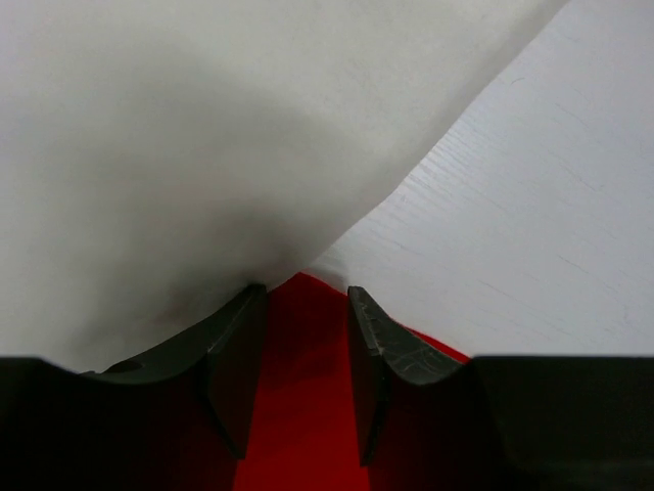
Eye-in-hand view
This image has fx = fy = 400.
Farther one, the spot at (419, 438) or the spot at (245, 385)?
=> The spot at (245, 385).
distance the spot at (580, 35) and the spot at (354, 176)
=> Approx. 0.100 m.
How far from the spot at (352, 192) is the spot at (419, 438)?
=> Approx. 0.090 m.
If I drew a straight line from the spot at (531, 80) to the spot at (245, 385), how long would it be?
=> Approx. 0.144 m.
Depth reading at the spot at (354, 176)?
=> Approx. 0.131 m.
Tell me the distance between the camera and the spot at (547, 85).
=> Approx. 0.147 m.
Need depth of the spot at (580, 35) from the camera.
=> Approx. 0.144 m.
